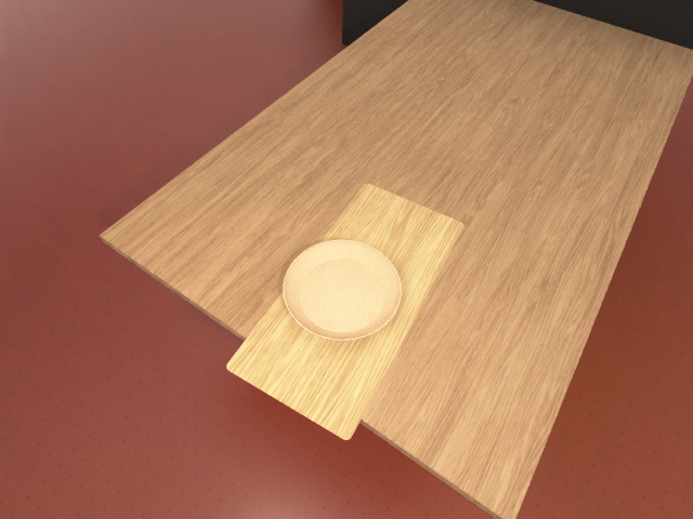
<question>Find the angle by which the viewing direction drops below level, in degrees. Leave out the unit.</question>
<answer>55</answer>
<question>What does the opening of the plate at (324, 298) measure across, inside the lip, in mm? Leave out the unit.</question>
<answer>237</answer>
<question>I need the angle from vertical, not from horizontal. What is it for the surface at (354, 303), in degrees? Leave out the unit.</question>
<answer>90</answer>
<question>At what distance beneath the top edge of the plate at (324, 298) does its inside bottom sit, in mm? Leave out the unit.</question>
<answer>29</answer>
